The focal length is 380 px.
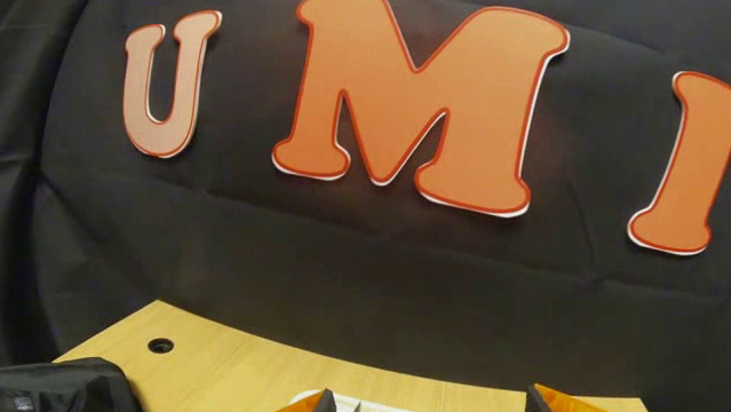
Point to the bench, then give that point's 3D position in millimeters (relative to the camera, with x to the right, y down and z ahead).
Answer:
(232, 378), at (-242, 326, 544)

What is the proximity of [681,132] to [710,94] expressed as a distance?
101mm

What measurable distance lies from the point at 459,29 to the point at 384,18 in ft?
0.347

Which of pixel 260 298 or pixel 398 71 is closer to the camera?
pixel 398 71

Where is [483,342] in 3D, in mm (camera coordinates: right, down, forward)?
(193, 258, 551)

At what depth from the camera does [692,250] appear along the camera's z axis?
39.5cm

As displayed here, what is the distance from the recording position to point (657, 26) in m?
0.342

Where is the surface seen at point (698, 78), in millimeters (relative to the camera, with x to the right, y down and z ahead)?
(463, -236, 336)

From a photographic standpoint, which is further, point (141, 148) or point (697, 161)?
point (141, 148)

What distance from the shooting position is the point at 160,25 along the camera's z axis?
1.886 feet

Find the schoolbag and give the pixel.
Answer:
(66, 401)

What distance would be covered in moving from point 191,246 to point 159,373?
28.6 cm

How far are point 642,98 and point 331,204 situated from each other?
48.9cm

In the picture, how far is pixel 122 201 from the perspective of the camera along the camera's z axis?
712 millimetres

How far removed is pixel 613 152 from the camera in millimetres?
410

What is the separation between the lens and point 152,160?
0.651 metres

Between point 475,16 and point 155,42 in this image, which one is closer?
point 475,16

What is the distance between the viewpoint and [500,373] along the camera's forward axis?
0.561 meters

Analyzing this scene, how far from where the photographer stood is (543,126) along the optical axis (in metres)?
0.432
